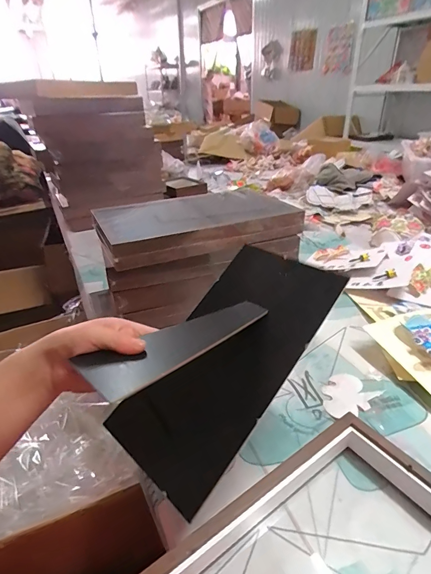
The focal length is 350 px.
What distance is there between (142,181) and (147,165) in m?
0.069

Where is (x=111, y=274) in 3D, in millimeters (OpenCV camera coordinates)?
(-166, -20, 557)

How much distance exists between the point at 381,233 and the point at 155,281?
78.9 centimetres

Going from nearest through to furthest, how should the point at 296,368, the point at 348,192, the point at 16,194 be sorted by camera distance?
the point at 296,368, the point at 348,192, the point at 16,194

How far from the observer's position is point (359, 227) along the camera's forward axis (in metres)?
1.204

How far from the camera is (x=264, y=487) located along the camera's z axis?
1.239 feet

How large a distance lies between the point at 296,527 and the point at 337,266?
0.637 meters

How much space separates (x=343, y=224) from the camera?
1224 millimetres

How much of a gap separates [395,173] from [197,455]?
1781 millimetres

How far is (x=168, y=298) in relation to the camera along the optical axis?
0.620 m

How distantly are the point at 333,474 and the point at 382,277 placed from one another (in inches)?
19.40

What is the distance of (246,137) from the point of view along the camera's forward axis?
2.292 meters

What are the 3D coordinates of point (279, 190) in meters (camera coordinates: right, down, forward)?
(0.283, -0.429, 1.552)

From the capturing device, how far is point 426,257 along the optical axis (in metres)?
0.798

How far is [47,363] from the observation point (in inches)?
13.27

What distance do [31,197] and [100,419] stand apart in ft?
5.859

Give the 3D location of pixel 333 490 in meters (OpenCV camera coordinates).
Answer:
(0.138, 0.240, 0.413)

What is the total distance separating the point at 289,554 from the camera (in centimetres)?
35.9

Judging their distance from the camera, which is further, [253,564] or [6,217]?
[6,217]

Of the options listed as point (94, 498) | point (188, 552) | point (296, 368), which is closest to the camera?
point (188, 552)

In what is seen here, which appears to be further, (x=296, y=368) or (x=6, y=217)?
(x=6, y=217)

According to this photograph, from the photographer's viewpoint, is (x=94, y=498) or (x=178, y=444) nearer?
(x=178, y=444)

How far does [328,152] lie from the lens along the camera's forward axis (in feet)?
7.489
